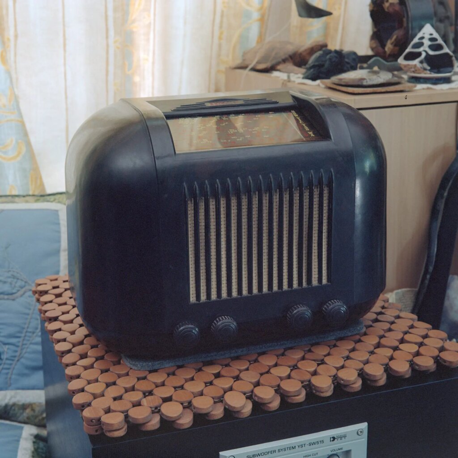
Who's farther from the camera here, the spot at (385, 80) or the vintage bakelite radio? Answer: the spot at (385, 80)
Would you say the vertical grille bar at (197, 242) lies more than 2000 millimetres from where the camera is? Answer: no
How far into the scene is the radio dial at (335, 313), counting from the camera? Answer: 1076 millimetres
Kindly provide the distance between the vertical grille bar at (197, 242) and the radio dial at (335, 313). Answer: 184 millimetres
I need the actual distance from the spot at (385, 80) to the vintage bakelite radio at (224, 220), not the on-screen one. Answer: 480 millimetres
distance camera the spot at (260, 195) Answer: 1036 millimetres
